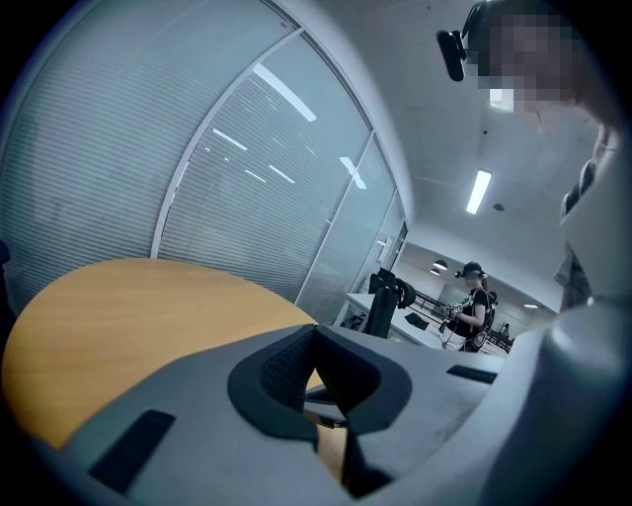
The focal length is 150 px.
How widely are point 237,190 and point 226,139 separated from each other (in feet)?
0.851

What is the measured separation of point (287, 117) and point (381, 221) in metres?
1.818

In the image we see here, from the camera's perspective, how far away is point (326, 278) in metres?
1.579

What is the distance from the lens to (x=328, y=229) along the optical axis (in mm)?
1306

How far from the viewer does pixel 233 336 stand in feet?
1.236

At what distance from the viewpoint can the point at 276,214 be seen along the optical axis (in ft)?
2.985

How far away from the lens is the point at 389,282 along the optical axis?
7.023 ft

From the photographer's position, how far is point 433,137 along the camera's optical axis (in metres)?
1.760

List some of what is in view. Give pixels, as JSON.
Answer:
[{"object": "person", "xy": [473, 307]}]

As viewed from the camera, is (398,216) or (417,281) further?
(417,281)

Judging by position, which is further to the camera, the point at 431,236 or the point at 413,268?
the point at 413,268

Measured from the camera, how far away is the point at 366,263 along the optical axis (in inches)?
87.91

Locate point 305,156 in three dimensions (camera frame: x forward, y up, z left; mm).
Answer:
(880, 638, 72)

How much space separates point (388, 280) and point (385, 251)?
70.3cm

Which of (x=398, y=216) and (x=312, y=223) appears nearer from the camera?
(x=312, y=223)

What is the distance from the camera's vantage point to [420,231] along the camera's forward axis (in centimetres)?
351.7

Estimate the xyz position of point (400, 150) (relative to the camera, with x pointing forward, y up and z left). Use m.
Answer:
(1.772, 1.516, -1.235)

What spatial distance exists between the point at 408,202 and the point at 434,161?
3.213 ft
